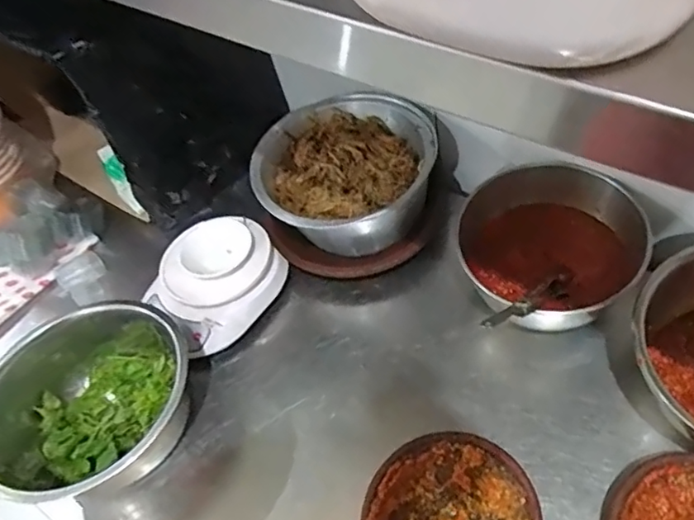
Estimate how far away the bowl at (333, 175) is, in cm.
74.4
